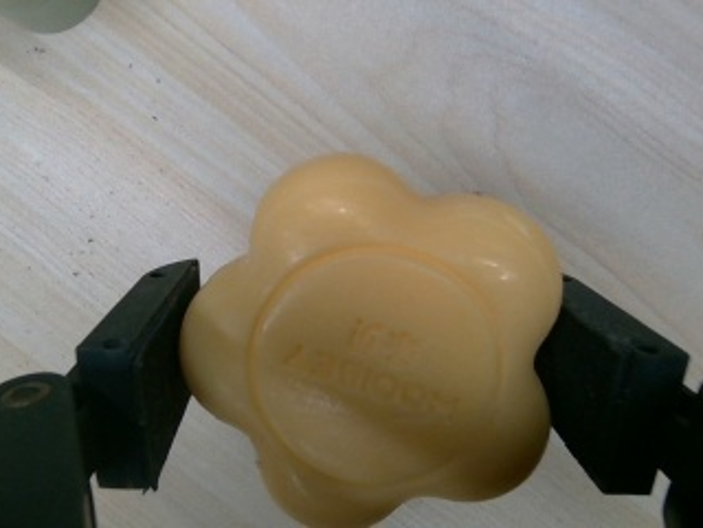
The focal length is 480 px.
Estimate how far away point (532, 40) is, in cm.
12.6
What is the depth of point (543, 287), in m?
0.073
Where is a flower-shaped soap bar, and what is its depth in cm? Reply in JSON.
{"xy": [365, 331], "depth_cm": 6.9}
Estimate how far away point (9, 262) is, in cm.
15.5
